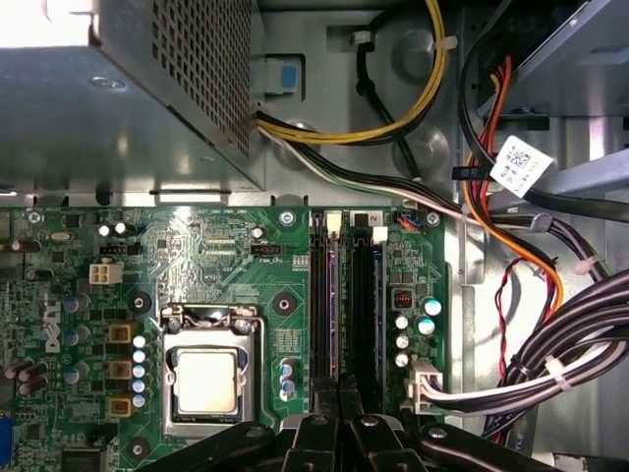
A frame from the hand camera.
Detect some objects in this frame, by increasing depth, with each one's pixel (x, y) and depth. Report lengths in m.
white cable tie: [554, 367], 0.127 m
black cable bundle: [600, 314], 0.128 m
white cable tie: [584, 266], 0.151 m
white cable tie: [447, 43], 0.153 m
black cable bundle: [565, 233], 0.159 m
yellow cable: [522, 252], 0.173 m
white power connector: [420, 369], 0.174 m
silver CPU processor: [209, 366], 0.191 m
white power connector: [99, 273], 0.191 m
green computer motherboard: [125, 333], 0.193 m
white cable tie: [358, 37], 0.205 m
black cable bundle: [366, 88], 0.205 m

